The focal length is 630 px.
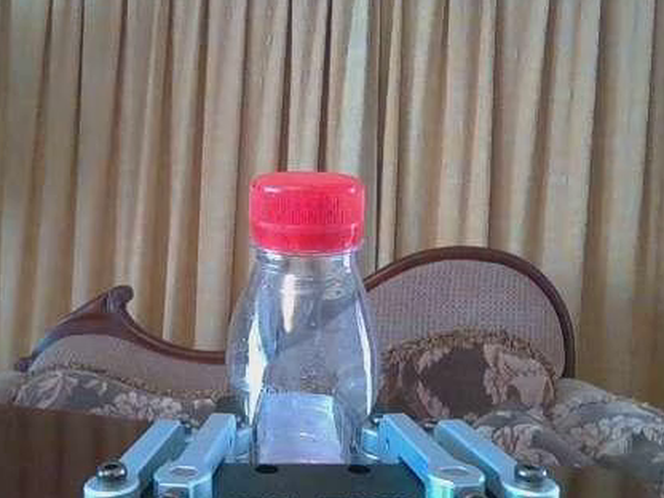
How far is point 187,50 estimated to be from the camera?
2511 mm

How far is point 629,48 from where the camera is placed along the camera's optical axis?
2434 millimetres

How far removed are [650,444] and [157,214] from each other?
1929 mm

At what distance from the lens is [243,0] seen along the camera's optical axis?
8.193ft

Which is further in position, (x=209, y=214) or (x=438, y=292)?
(x=209, y=214)

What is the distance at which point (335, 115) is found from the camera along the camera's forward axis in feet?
8.02

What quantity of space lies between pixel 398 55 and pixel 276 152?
0.60 m

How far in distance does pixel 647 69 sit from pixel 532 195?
0.60m

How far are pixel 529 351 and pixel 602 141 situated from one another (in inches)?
45.83

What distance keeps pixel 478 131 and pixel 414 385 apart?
1.21 metres

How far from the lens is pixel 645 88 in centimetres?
241.7

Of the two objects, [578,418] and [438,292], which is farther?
[438,292]

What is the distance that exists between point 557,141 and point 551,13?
19.16 inches

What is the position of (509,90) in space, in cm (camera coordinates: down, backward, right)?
(-60.3, -246.4, 66.8)

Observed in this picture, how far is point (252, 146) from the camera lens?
249.1 cm

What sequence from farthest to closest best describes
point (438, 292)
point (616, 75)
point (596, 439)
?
point (616, 75) > point (438, 292) > point (596, 439)

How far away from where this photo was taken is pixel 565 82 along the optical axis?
245.0cm

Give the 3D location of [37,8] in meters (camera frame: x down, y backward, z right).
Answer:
(-1.028, -2.563, -1.254)

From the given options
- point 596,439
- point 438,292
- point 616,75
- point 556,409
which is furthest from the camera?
point 616,75

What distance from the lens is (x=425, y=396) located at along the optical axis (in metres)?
1.58

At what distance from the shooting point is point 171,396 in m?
1.74

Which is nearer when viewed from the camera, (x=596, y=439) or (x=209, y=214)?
(x=596, y=439)

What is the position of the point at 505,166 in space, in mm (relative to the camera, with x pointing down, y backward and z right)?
(-311, -2456, 649)
